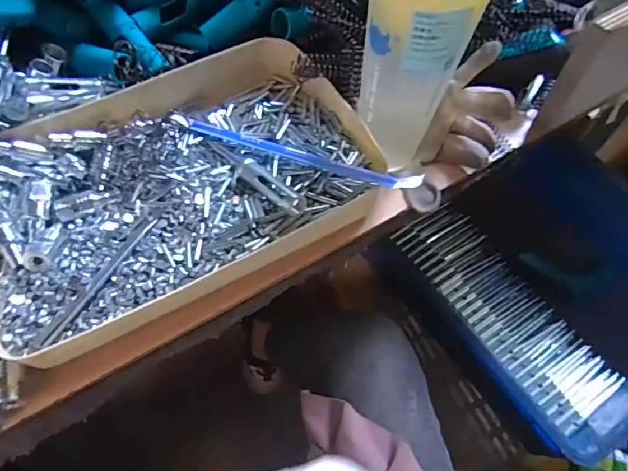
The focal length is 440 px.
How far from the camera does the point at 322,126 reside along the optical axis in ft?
1.346

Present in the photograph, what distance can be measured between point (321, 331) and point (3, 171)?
68.9 centimetres

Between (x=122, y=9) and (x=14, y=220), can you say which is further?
(x=122, y=9)

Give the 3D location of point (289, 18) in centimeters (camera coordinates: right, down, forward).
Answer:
(-2.4, -21.0, 43.2)

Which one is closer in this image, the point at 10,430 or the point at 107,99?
the point at 10,430

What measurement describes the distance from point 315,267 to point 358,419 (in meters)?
0.168

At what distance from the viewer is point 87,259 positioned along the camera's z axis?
342mm

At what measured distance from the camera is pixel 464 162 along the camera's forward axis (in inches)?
16.25

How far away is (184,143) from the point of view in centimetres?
42.3

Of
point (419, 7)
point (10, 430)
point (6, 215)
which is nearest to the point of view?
point (419, 7)

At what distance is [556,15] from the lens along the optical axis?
1.556 ft

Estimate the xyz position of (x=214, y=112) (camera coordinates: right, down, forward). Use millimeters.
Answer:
(-103, -127, 454)

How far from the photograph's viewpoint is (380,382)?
17.94 inches

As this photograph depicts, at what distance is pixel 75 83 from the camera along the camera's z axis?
40.6 centimetres

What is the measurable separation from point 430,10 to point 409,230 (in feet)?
1.346

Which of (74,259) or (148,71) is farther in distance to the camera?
(148,71)

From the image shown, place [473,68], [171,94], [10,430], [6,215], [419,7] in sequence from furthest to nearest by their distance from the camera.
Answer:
[171,94]
[473,68]
[6,215]
[10,430]
[419,7]

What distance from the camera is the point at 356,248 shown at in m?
0.395

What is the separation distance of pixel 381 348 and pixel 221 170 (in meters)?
0.253

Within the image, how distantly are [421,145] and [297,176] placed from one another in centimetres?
12.5

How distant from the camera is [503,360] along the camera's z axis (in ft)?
1.884

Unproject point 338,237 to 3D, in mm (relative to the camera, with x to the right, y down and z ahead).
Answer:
(21, 2, 384)

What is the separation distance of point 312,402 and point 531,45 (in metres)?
0.412
